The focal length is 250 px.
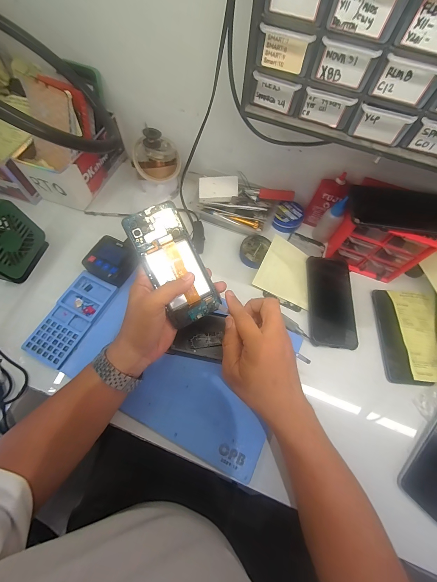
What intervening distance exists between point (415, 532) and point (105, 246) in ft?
1.961

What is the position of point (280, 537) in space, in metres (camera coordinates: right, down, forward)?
(0.106, 0.422, 0.429)

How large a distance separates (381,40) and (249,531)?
674mm

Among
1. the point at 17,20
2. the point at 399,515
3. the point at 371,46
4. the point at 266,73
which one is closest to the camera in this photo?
the point at 371,46

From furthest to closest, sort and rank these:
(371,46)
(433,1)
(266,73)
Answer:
(266,73) > (371,46) > (433,1)

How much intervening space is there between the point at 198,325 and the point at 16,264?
311 millimetres

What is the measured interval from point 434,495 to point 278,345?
1.005 feet

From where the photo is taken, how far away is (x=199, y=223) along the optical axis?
1.583 ft

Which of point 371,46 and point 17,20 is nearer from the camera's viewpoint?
point 371,46

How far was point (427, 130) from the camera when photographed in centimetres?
24.0

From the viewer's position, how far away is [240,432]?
35.1 cm

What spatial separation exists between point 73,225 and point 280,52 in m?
0.440

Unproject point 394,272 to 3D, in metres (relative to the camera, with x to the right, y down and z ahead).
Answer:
(0.311, -0.033, 0.444)

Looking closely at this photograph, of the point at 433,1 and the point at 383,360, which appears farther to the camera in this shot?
the point at 383,360

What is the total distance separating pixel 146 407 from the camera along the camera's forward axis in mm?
357

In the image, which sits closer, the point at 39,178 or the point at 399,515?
the point at 399,515

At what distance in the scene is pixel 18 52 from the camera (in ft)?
1.466

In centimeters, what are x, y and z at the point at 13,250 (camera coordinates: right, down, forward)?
(-32.5, -6.4, 39.9)

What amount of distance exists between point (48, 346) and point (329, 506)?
0.416 meters

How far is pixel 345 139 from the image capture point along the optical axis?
0.269m

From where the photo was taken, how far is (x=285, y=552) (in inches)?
16.42

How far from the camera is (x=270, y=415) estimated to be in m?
0.269

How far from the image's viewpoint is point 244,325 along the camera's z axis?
11.57 inches
